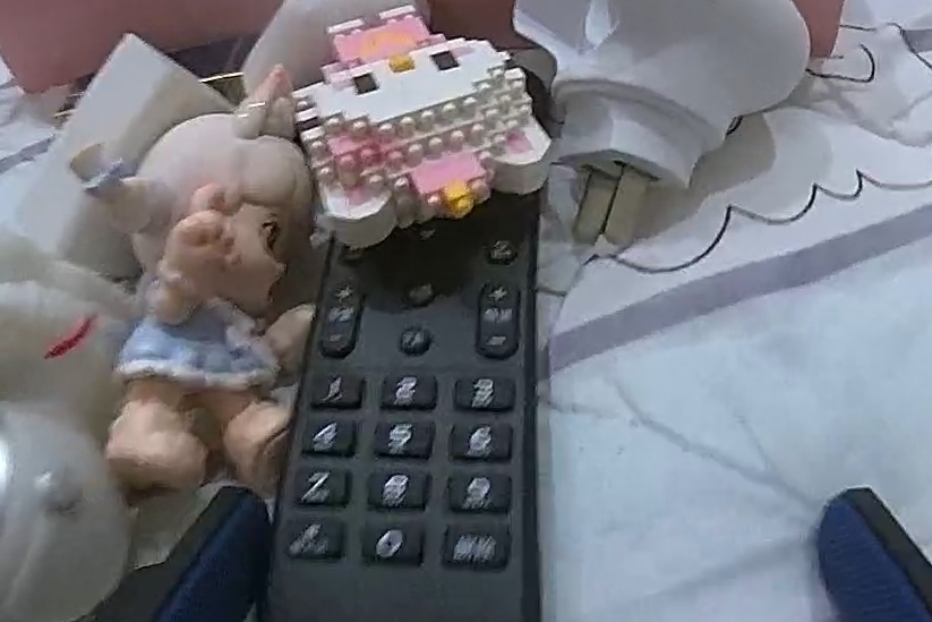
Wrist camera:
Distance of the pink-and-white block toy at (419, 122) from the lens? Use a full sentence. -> From the lens, the pink-and-white block toy at (419, 122) is about 0.117 m away.
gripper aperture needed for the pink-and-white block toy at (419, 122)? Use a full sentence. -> A grasp on the pink-and-white block toy at (419, 122) requires a jaw opening of about 0.043 m.
